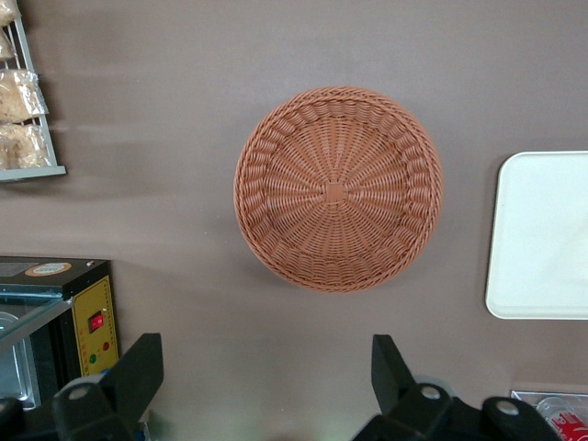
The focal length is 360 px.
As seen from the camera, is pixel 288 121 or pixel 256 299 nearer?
pixel 288 121

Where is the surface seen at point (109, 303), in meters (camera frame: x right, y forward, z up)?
(-0.318, 0.604, -0.133)

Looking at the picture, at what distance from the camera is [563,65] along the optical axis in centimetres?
49.2

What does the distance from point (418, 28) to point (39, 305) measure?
0.657 m

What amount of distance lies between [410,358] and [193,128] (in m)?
0.524

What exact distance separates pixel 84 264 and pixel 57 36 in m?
0.352

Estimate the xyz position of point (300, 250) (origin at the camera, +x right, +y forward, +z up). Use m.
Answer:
(0.007, 0.567, -0.040)

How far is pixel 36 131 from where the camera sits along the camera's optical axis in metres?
0.533

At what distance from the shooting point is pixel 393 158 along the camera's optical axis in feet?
1.716

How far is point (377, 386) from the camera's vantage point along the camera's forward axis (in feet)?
0.446

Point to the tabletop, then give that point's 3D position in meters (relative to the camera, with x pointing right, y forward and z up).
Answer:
(276,46), at (-0.030, 0.514, 0.259)

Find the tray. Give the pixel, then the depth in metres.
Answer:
(541, 234), 0.545 metres

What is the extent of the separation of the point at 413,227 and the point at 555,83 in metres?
0.280

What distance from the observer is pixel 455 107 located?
1.688 feet

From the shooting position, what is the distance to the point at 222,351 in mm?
636

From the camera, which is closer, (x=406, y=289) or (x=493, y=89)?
(x=493, y=89)

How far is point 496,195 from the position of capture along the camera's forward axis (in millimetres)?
537

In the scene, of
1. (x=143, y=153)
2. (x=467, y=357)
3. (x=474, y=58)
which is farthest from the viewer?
(x=467, y=357)

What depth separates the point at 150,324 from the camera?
2.079ft
